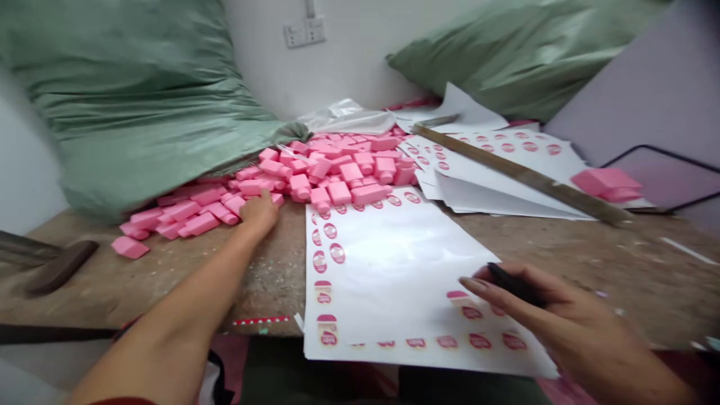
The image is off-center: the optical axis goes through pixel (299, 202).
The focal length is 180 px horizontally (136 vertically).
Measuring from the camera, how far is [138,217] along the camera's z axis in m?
0.412

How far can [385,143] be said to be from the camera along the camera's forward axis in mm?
521

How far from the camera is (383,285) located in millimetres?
255

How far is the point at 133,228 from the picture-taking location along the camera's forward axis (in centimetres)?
43.4

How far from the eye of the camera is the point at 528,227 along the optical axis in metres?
0.306

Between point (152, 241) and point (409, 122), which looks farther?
point (409, 122)

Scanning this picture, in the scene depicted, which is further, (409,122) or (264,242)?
(409,122)

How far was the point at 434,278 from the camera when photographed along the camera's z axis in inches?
9.90

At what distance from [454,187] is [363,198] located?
7.55 inches

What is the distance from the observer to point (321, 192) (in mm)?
417

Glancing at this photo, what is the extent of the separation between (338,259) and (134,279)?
0.413 metres

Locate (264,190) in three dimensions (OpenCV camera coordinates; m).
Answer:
(-0.079, -0.035, 0.397)

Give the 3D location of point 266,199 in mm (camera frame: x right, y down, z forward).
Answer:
(-72, -9, 374)

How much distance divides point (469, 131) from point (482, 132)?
0.099 ft

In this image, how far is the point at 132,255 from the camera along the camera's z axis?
0.392m

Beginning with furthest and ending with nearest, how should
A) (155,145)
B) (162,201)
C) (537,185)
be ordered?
(155,145) → (162,201) → (537,185)

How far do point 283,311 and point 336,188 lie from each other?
0.317 metres

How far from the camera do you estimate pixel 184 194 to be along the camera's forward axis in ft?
1.548

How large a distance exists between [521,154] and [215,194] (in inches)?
31.30

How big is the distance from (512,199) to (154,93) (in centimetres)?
101.0

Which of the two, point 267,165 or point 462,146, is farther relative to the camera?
point 462,146

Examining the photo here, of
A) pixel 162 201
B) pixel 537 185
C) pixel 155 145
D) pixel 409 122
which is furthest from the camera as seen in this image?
pixel 409 122

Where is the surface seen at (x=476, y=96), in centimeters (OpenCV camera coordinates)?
(56.5, -44.9, 56.1)
